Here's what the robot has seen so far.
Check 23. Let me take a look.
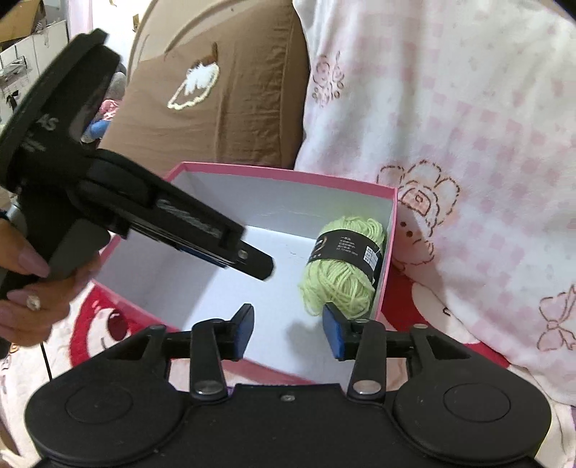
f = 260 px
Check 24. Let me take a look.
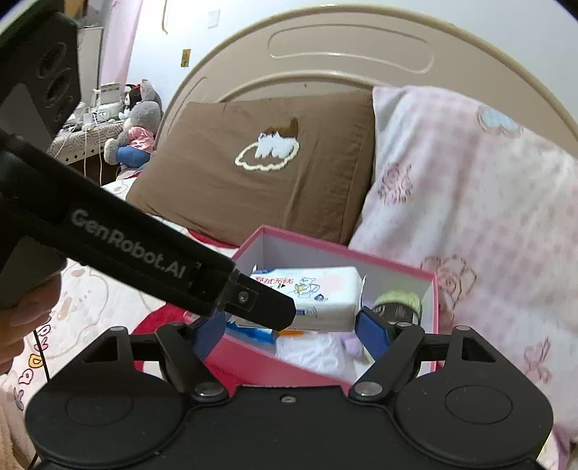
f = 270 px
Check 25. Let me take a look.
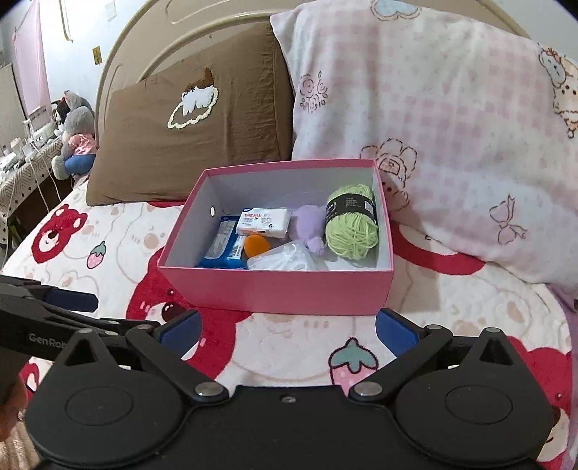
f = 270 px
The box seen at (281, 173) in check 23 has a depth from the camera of 29.2 centimetres.
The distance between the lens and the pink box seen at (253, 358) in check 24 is 26.7 centimetres.
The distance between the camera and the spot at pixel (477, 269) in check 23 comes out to 22.1 centimetres.
